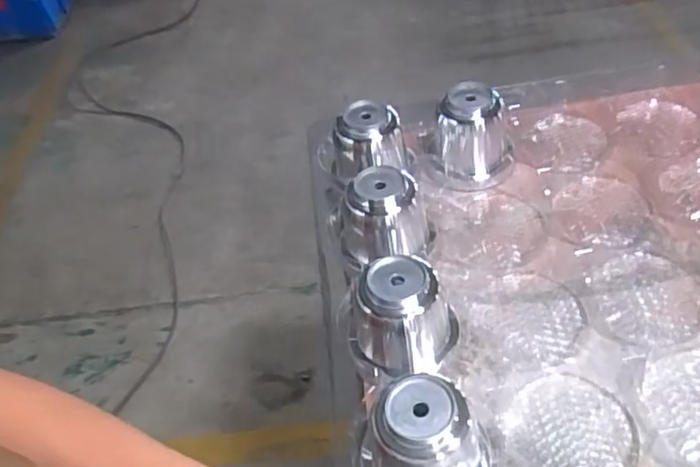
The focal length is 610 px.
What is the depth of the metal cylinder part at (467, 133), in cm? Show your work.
Opposite edges: (473, 81), (473, 184)
Real size ~ 10.4 cm
Apparent size = 184 - 81 = 103 px
Distance = focal length * real size / apparent size = 610 * 10.4 / 103 = 61.6 cm
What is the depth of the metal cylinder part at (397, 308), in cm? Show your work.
Opposite edges: (403, 255), (403, 375)
Real size ~ 9.3 cm
Apparent size = 375 - 255 = 120 px
Distance = focal length * real size / apparent size = 610 * 9.3 / 120 = 47.3 cm
